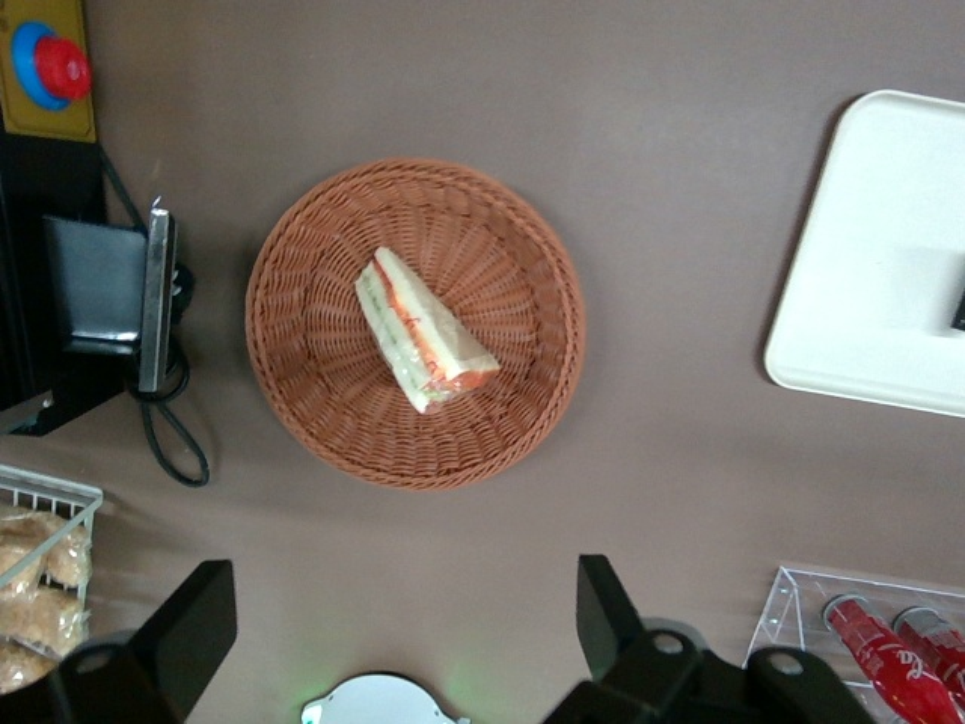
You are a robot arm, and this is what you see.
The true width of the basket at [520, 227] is 29.1 cm.
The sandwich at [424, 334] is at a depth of 45.3 cm.
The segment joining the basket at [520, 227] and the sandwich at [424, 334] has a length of 11.8 cm.
